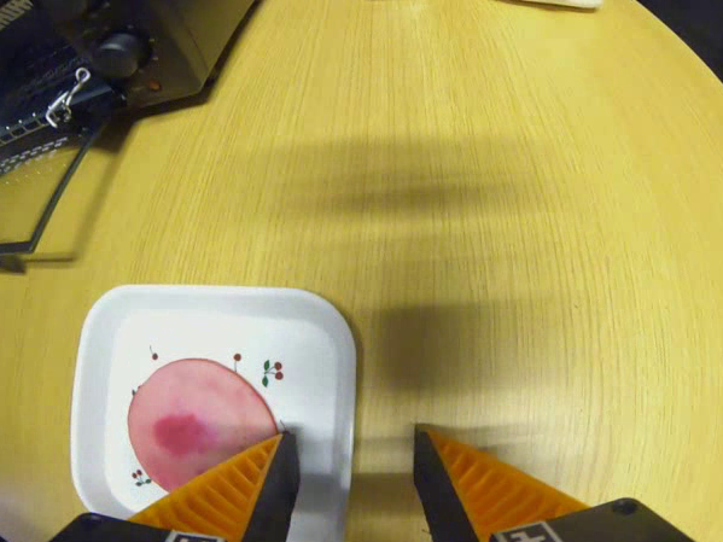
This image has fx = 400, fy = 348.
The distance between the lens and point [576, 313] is 0.162 m.
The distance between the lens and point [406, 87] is 0.221 m.
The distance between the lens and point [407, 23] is 0.249 m.
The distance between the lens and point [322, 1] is 0.289 m.
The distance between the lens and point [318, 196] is 0.204 m.
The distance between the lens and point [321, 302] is 0.176 m.
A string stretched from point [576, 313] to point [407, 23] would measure 0.265 m.
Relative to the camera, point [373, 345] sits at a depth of 0.174 m.
